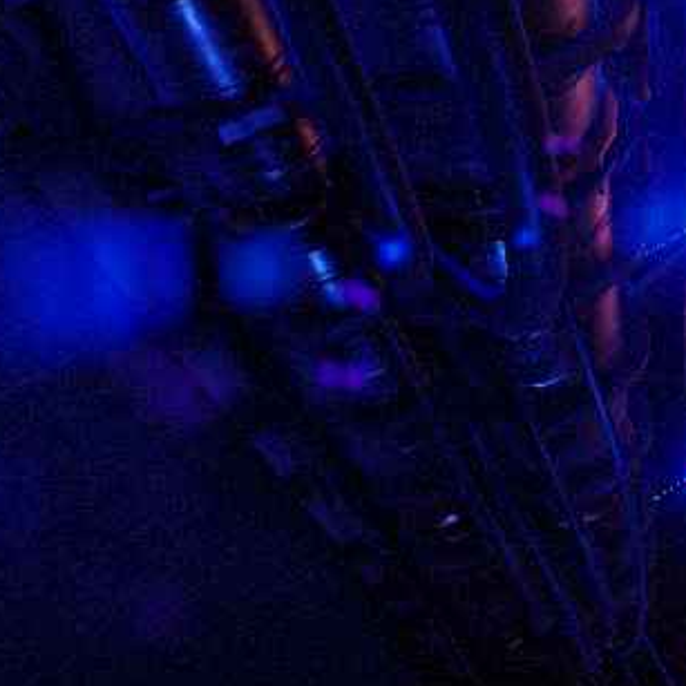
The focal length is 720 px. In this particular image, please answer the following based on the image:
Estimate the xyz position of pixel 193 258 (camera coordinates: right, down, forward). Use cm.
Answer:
(-114, -72, 596)

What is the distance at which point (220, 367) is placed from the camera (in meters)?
6.98

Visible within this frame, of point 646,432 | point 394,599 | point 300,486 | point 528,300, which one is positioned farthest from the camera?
point 394,599

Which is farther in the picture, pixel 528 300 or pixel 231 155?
pixel 231 155

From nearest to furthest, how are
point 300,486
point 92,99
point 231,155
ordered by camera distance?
1. point 231,155
2. point 92,99
3. point 300,486

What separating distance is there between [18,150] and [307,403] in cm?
400

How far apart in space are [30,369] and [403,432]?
332 centimetres

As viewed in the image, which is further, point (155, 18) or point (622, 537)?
point (622, 537)

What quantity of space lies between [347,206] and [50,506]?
15.6 feet

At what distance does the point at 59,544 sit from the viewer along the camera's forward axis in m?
8.46

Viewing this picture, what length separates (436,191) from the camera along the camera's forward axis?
176 inches

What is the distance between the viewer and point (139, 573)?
368 inches

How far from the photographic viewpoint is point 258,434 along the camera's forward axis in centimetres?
739

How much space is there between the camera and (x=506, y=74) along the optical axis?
5.41ft

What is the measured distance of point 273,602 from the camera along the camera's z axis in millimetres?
11054

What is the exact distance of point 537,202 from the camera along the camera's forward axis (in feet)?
6.24

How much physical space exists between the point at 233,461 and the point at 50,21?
528cm

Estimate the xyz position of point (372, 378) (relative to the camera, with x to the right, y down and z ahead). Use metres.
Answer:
(0.30, 0.28, 6.47)

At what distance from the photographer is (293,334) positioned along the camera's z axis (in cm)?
578

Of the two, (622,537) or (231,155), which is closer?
(231,155)

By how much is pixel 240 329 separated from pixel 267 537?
474 cm

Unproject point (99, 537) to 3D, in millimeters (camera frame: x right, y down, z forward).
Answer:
(-2490, 1986, 8625)

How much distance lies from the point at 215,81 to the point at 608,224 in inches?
118
